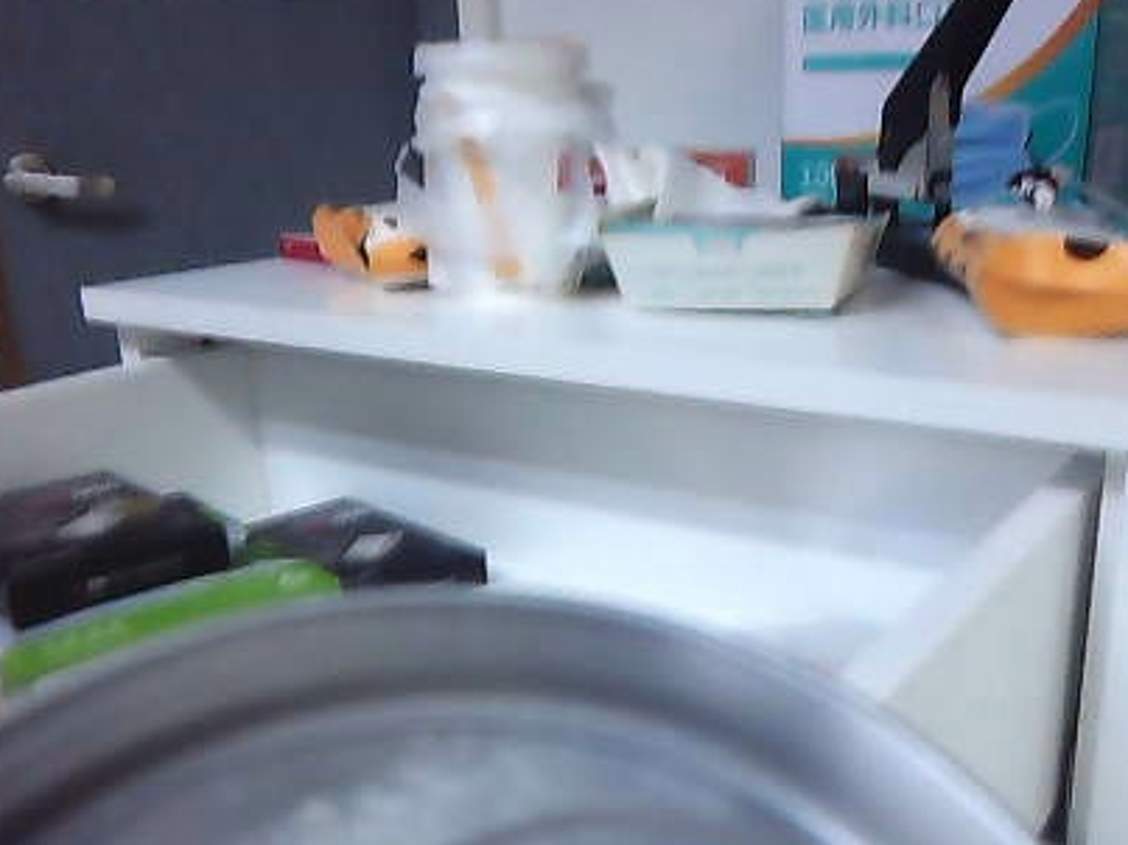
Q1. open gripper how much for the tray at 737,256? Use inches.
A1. 1.7 in

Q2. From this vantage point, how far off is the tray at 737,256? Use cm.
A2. 61.3 cm

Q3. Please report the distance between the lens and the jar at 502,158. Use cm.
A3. 64.2 cm

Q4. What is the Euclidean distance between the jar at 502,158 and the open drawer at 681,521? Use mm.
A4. 217 mm

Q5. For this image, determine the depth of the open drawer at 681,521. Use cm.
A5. 57.4 cm

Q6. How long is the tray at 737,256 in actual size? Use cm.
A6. 13.1 cm

